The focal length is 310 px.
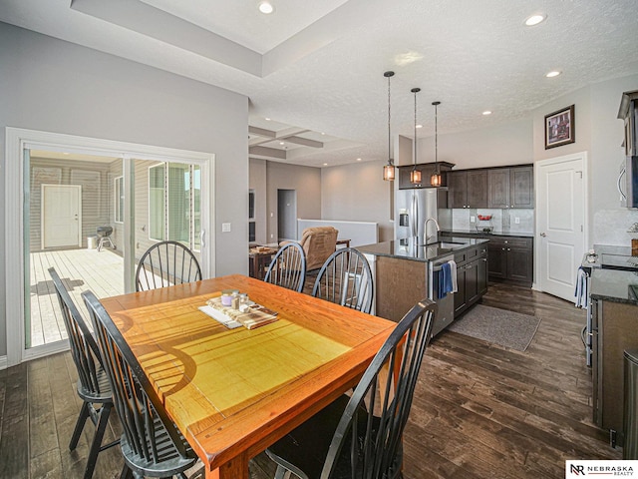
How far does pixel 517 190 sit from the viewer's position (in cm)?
560

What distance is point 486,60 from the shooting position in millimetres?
3311

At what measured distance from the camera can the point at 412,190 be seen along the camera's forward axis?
19.9 ft

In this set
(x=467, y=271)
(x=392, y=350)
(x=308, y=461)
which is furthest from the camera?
(x=467, y=271)

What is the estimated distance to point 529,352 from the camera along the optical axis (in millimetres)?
2963

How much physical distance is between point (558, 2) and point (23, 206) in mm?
4707

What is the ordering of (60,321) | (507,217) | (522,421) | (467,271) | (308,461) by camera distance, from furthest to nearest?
(507,217), (467,271), (60,321), (522,421), (308,461)

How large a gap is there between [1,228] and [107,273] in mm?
955

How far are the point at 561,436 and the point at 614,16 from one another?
331cm

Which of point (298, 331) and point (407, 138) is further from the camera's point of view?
point (407, 138)

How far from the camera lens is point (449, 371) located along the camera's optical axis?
2625mm

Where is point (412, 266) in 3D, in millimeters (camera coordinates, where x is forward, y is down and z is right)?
(3230, 284, 967)

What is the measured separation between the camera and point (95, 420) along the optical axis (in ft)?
5.00

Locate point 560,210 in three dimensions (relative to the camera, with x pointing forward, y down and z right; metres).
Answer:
(4.73, -0.45, 3.67)

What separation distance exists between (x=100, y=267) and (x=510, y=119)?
661cm

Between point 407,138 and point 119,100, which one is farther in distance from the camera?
point 407,138

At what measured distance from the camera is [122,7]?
2.59 meters

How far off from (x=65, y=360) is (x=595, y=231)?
6.17 m

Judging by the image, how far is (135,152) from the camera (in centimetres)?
325

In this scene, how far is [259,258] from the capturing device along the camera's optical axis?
221 inches

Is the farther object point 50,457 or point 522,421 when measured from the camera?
point 522,421

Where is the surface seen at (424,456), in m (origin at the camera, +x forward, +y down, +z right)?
(1.71, 1.19, 0.58)

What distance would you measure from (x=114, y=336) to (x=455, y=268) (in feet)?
10.4
